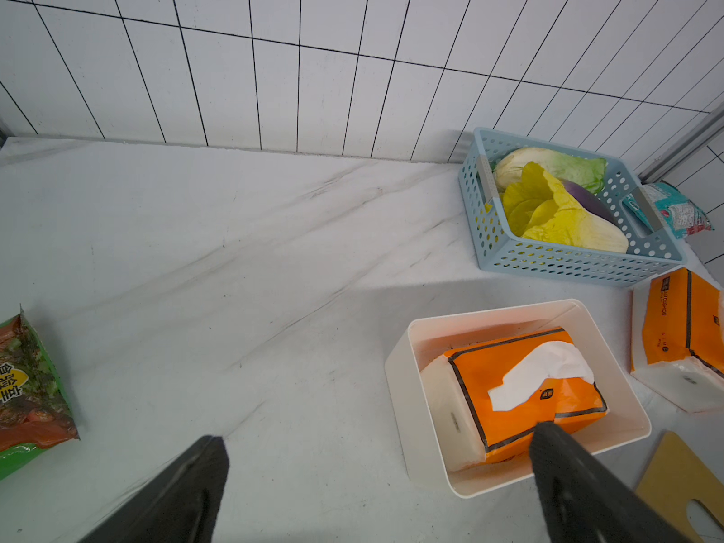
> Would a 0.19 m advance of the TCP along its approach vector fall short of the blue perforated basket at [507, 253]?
Yes
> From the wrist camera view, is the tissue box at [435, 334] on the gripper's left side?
No
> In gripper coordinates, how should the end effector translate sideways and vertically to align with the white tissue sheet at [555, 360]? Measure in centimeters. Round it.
18 cm right, then 11 cm down
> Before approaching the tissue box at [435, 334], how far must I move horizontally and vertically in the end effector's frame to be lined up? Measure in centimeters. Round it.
8 cm right, then 11 cm down
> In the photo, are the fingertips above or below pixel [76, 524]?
Above
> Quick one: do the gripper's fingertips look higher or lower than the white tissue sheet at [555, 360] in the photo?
Lower
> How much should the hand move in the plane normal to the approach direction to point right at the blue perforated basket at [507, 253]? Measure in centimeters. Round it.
19 cm right, then 7 cm down
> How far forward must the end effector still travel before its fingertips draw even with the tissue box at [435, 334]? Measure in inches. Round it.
8 in
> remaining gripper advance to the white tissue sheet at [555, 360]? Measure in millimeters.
154 mm
